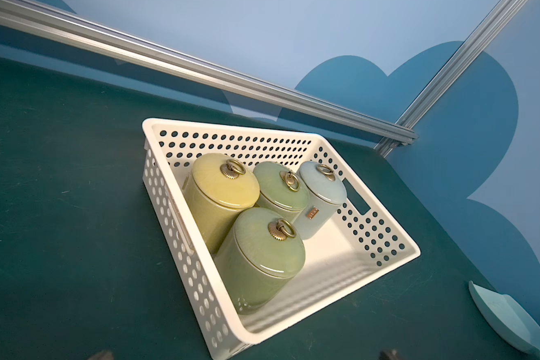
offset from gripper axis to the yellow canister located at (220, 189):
Left: 3cm; down: 3cm
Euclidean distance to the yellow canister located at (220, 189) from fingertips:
19cm
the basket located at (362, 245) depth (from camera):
46cm
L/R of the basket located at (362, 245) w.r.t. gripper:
Right
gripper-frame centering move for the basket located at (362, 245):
Right: 19cm; down: 18cm
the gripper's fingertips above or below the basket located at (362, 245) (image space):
Below
